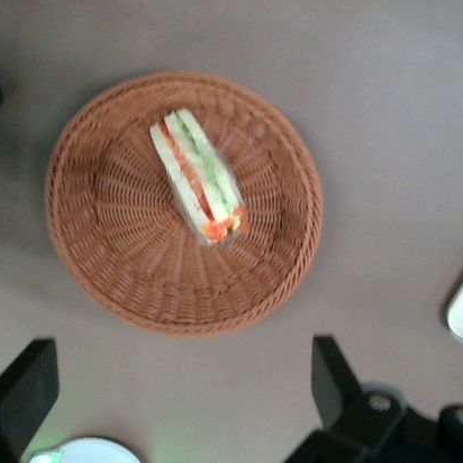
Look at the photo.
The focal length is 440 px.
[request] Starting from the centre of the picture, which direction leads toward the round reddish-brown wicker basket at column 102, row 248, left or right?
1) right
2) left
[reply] 2)
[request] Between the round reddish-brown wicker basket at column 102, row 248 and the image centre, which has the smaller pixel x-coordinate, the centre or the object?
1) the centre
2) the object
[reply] 2)
